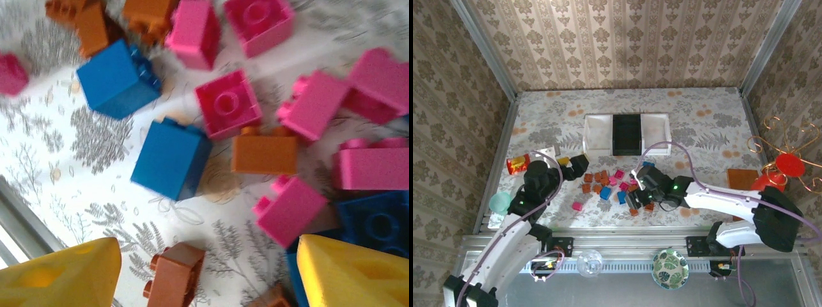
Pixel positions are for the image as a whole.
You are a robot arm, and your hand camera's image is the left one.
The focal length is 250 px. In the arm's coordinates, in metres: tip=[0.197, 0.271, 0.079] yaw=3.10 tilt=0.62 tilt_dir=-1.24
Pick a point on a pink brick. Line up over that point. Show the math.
Pink brick: at (287, 208)
Where the gripper would land: (235, 223)
Error right in the picture ≈ 0.031 m
Error up in the picture ≈ 0.012 m
Picture right, in the arm's axes = (cos(yaw), sin(yaw)) = (cos(3.10), sin(3.10)) = (-0.999, 0.042)
Picture up, in the arm's axes = (-sin(yaw), cos(yaw)) = (-0.042, -0.999)
Move = error right × picture right + error up × picture up = 0.031 × (-0.999, 0.042) + 0.012 × (-0.042, -0.999) = (-0.031, -0.011) m
Target = tip + move = (0.197, 0.271) + (-0.031, -0.011) = (0.166, 0.260) m
Length of the move = √((-0.031)² + (-0.011)²) = 0.033 m
Lined up before the move (within 0.02 m)? 0.033 ≥ 0.02, so no
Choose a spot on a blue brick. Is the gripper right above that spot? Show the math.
Blue brick: at (377, 224)
Where the gripper would land: (235, 223)
Error right in the picture ≈ 0.074 m
Error up in the picture ≈ 0.003 m
Picture right, in the arm's axes = (cos(yaw), sin(yaw)) = (cos(3.10), sin(3.10)) = (-0.999, 0.042)
Picture up, in the arm's axes = (-sin(yaw), cos(yaw)) = (-0.042, -0.999)
Move = error right × picture right + error up × picture up = 0.074 × (-0.999, 0.042) + 0.003 × (-0.042, -0.999) = (-0.074, 0.000) m
Target = tip + move = (0.197, 0.271) + (-0.074, 0.000) = (0.123, 0.271) m
Length of the move = √((-0.074)² + 0.000²) = 0.074 m
Lined up (within 0.02 m)? 0.074 ≥ 0.02, so no
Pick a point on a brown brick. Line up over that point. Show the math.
Brown brick: at (173, 275)
Where the gripper would land: (235, 223)
Error right in the picture ≈ -0.030 m
Error up in the picture ≈ -0.024 m
Picture right, in the arm's axes = (cos(yaw), sin(yaw)) = (cos(3.10), sin(3.10)) = (-0.999, 0.042)
Picture up, in the arm's axes = (-sin(yaw), cos(yaw)) = (-0.042, -0.999)
Move = error right × picture right + error up × picture up = -0.030 × (-0.999, 0.042) + (-0.024) × (-0.042, -0.999) = (0.031, 0.023) m
Target = tip + move = (0.197, 0.271) + (0.031, 0.023) = (0.228, 0.294) m
Length of the move = √(0.031² + 0.023²) = 0.039 m
Lined up before the move (within 0.02 m)? 0.039 ≥ 0.02, so no
